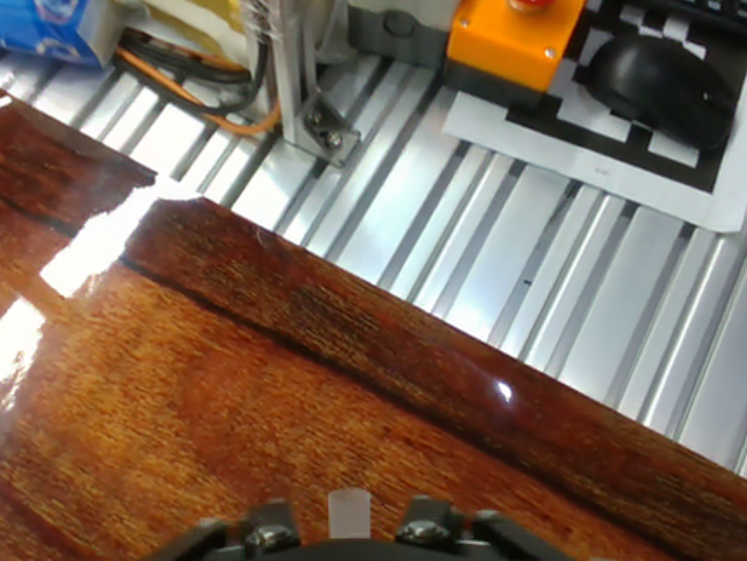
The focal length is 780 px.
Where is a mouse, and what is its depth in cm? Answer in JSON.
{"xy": [659, 85], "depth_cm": 53.0}
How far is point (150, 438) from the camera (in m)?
0.47
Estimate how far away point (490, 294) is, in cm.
50.9
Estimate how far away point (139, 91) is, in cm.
55.2
